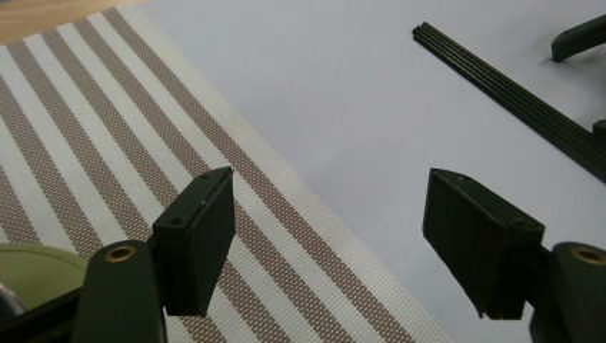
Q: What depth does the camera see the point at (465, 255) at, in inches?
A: 3.2 inches
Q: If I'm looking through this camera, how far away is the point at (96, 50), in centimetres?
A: 22.4 centimetres
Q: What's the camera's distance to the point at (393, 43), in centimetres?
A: 25.5 centimetres
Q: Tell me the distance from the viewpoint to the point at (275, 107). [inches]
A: 8.3 inches
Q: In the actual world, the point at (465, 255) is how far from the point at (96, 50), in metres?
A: 0.264 metres
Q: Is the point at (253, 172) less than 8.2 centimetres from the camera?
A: No
